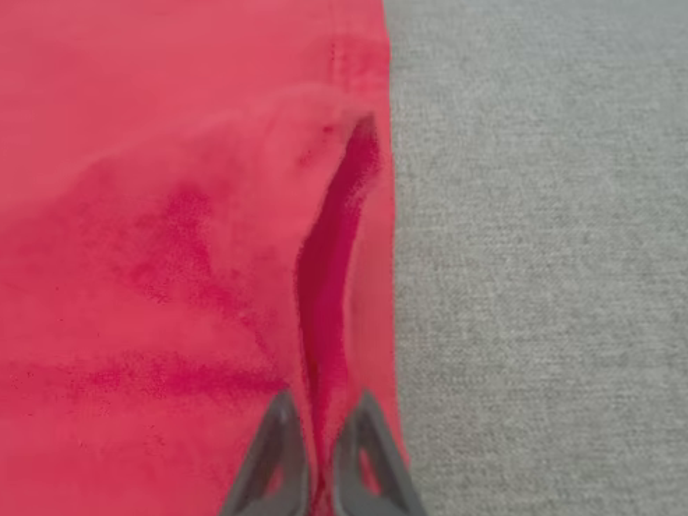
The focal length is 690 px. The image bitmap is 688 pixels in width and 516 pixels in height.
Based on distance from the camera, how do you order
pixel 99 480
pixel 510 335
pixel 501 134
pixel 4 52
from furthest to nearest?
1. pixel 4 52
2. pixel 501 134
3. pixel 510 335
4. pixel 99 480

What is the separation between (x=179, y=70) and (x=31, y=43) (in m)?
0.055

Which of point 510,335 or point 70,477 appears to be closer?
point 70,477

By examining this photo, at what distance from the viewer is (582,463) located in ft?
0.390

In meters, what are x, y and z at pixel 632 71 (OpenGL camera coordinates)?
(0.086, 0.055, -0.219)

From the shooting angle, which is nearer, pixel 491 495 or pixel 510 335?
pixel 491 495

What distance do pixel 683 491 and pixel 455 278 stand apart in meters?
0.063

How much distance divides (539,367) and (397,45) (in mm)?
135

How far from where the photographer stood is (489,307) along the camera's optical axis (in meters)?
0.146

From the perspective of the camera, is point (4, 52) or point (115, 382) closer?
point (115, 382)

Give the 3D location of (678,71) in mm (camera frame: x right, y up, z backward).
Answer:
(101, 55, -220)

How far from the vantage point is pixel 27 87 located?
0.214 m

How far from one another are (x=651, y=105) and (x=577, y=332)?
0.094 metres

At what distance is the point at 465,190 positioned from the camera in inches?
6.92

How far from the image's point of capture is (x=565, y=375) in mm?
133

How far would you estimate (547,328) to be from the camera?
0.466 feet

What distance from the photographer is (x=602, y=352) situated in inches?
5.41

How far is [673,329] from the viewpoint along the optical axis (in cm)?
14.2

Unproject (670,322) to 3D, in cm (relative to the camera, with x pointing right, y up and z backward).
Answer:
(6.8, -1.3, -14.3)

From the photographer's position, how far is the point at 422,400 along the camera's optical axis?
12.9cm

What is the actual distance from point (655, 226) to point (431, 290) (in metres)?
0.058

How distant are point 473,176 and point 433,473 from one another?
0.087 meters

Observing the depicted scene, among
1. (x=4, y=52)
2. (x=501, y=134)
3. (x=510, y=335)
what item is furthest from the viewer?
(x=4, y=52)
